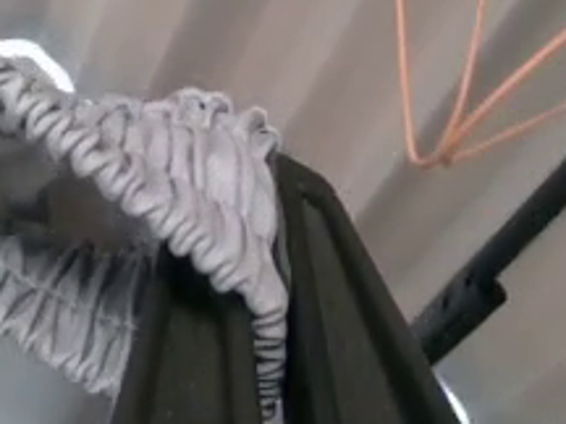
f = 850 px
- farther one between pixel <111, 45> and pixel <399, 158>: pixel <111, 45>
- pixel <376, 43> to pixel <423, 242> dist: 33 centimeters
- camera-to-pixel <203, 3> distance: 138 centimeters
